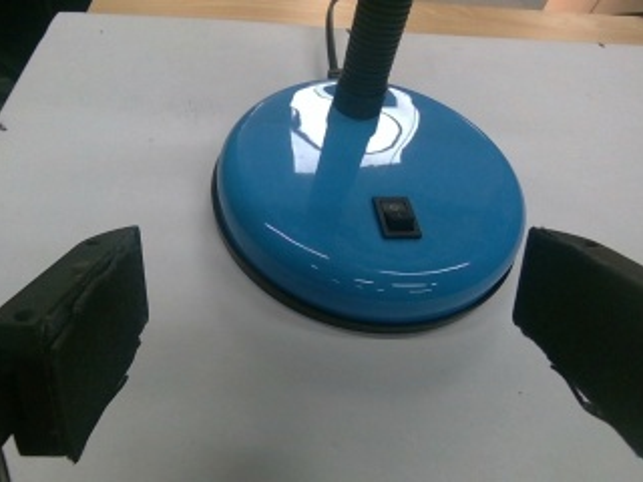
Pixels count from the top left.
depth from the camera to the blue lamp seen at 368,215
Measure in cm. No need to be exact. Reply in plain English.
It's 18 centimeters away.
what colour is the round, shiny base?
bright blue
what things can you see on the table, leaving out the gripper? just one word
lamp
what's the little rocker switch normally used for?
it's used to turn something electrical on and off.
